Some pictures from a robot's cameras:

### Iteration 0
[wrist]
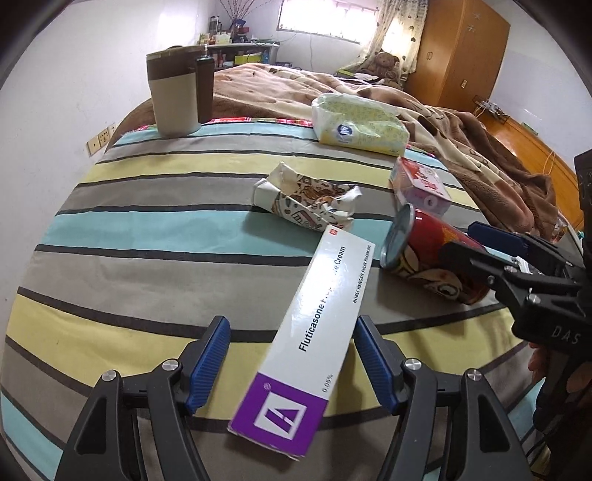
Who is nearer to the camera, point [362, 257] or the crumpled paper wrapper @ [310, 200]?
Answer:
Point [362, 257]
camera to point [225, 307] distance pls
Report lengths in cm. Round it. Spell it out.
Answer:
Thirteen centimetres

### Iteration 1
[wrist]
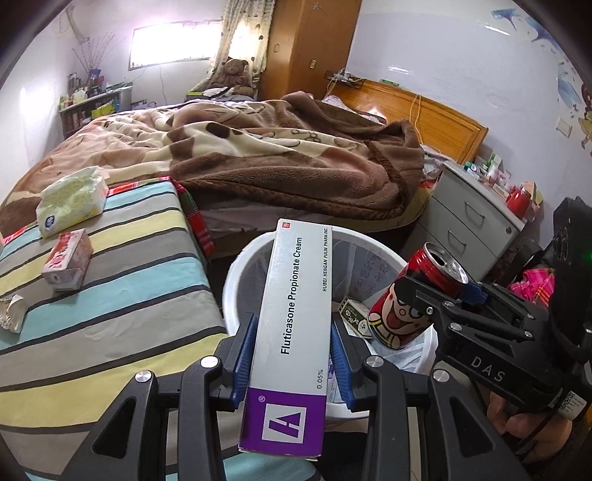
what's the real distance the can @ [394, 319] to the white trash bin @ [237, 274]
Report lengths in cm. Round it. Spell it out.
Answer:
Sixteen centimetres
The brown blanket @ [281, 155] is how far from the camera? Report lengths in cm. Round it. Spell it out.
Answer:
Sixty-three centimetres
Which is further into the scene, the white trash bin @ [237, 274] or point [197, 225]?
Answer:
Point [197, 225]
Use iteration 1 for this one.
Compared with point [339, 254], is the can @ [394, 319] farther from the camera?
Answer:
No
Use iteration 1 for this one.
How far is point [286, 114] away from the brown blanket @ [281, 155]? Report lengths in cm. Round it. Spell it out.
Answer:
Forty-five centimetres
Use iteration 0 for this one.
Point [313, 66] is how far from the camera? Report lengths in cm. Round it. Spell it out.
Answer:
One hundred eighty centimetres
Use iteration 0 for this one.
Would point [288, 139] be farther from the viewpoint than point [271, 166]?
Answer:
Yes
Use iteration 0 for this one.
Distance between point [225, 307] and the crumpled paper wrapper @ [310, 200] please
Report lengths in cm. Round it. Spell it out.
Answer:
Ten centimetres
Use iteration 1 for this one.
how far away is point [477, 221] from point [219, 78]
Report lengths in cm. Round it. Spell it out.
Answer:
Two hundred fifty centimetres
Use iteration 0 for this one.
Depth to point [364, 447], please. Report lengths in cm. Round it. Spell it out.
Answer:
Nine centimetres
